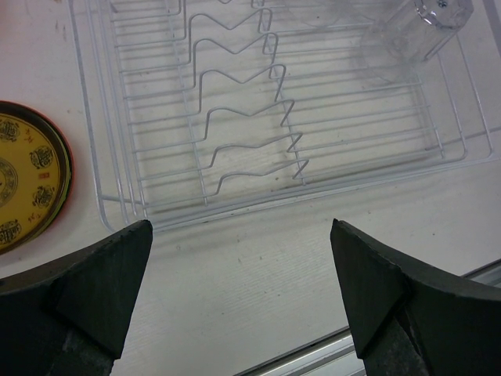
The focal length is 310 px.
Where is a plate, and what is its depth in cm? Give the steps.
Pixel: (23, 184)
Endpoints: (36, 112), (36, 236)
Size in the image = 236 - 112 = 124 px
Actual size ~ 12.3 cm
Depth = focal length * actual size / size in the image = 310 * 12.3 / 124 = 30.8 cm
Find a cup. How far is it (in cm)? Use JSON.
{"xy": [419, 31], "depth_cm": 31.0}
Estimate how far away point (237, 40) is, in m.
0.375
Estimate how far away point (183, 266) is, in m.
0.328
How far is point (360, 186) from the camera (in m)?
0.378
